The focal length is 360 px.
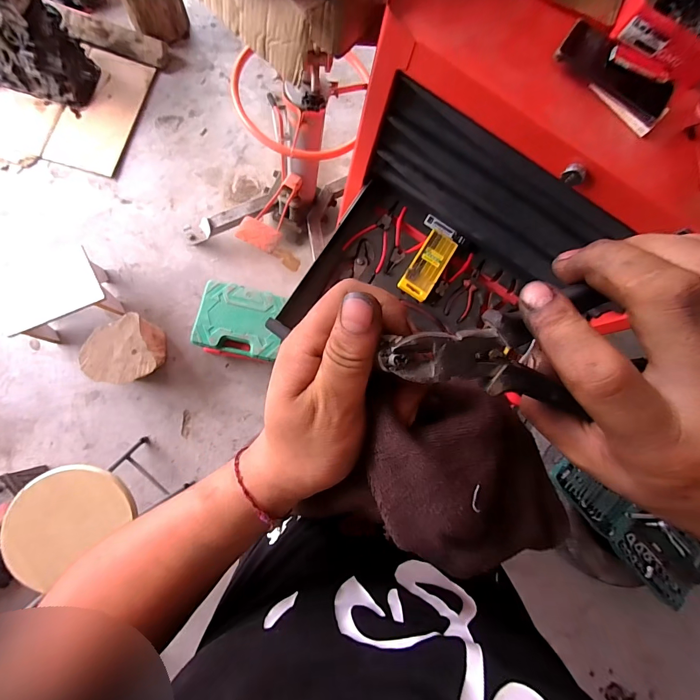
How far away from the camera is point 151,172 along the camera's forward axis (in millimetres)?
1421

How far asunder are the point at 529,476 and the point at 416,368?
0.093 metres

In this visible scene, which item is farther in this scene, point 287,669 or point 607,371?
point 287,669

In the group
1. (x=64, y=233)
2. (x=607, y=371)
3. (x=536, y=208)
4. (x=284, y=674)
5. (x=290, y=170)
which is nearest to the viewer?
(x=607, y=371)

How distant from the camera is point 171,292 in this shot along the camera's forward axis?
137.3 centimetres

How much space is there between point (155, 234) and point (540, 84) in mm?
1371

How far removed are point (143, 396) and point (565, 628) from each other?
6.454 ft

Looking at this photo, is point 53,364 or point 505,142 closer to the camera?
point 505,142

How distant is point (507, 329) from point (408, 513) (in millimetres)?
105

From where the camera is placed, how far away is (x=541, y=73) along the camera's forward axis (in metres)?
0.495

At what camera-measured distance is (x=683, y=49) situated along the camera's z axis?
50.4 cm

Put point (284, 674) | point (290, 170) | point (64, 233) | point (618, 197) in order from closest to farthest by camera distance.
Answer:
point (284, 674) < point (618, 197) < point (290, 170) < point (64, 233)

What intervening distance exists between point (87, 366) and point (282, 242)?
0.817 metres

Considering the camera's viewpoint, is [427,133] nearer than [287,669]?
No

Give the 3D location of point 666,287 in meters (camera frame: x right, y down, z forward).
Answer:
(0.109, -0.021, 0.125)

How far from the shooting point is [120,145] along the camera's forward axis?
1.425 meters

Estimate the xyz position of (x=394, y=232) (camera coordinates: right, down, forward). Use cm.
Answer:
(10.0, -26.3, 80.6)

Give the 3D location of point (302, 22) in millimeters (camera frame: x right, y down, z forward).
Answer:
(-64, -444, 490)

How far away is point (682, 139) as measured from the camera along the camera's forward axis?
20.46 inches

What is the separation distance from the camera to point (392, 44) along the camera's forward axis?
0.501 metres

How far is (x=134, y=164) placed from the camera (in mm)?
1418

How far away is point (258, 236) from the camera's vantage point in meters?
1.065

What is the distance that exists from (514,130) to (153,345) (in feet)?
3.966
